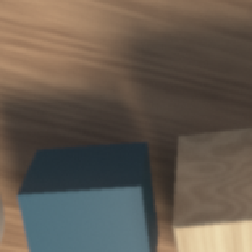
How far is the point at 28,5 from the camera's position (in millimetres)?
187

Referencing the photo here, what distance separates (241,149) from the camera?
184 mm

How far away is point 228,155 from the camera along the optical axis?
0.18m

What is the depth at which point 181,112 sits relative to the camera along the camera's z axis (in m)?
0.20

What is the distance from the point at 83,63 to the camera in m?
0.19

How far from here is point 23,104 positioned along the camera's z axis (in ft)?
0.65
